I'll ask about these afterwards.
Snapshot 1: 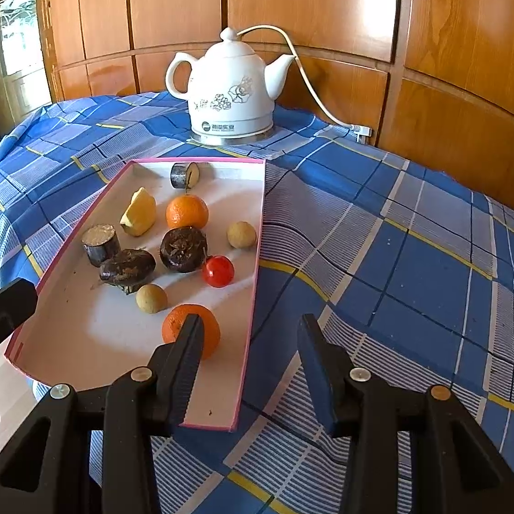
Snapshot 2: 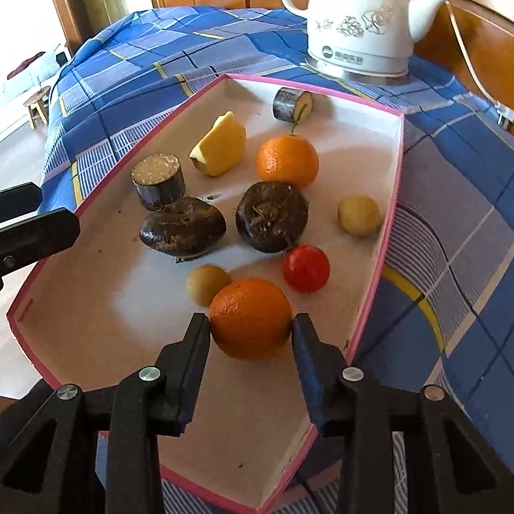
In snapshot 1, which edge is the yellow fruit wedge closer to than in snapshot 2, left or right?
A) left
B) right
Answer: A
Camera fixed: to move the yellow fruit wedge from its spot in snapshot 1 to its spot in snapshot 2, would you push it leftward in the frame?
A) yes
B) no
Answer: B
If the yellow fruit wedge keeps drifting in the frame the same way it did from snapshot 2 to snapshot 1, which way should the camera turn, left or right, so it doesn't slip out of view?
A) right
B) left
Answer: B
